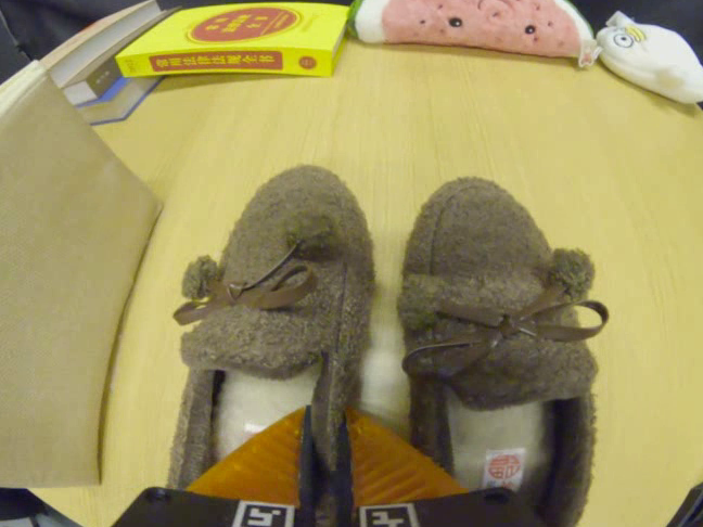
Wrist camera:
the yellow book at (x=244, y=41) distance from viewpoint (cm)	27.7
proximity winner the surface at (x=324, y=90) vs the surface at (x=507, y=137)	surface at (x=507, y=137)
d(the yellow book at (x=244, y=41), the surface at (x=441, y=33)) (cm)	21.3
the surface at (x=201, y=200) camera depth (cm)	23.1
